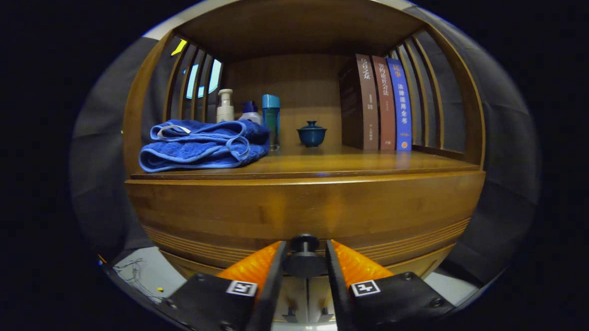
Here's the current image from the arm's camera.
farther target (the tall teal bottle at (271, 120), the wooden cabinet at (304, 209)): the tall teal bottle
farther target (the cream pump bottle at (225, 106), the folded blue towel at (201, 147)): the cream pump bottle
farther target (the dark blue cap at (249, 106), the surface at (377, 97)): the dark blue cap at (249, 106)
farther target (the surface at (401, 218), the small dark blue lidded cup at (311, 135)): the small dark blue lidded cup at (311, 135)
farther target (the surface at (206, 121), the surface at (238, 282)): the surface at (206, 121)
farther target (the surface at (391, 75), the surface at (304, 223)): the surface at (391, 75)
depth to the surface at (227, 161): 178mm
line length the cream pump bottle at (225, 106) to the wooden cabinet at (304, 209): 343mm
